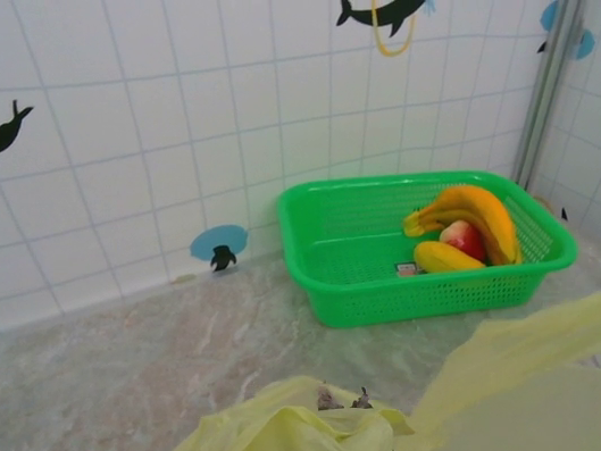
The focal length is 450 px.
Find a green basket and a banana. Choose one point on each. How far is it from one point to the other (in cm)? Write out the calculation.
Green basket: at (345, 241), depth ≈ 72.9 cm
Banana: at (474, 205), depth ≈ 65.1 cm
Offset in the image plane ≈ 19.3 cm
Depth offset = 72.9 - 65.1 = 7.8 cm
Distance = √(offset in the image plane² + depth offset²) = √(19.3² + 7.8²) = 20.8 cm
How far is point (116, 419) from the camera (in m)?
0.470
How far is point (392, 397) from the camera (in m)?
0.497
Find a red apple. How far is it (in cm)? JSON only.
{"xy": [461, 235], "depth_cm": 66.4}
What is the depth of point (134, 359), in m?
0.535
